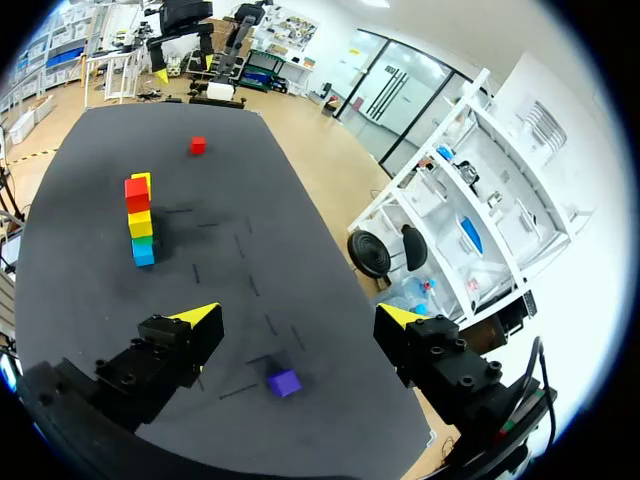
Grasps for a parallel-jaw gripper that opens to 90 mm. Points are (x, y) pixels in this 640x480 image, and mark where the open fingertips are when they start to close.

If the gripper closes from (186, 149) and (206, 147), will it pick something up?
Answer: Yes

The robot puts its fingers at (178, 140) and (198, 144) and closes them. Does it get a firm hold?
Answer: No

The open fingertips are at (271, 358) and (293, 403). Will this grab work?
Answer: Yes

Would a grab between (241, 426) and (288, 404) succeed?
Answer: No

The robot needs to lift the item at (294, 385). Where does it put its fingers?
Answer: [[274, 356], [288, 407]]

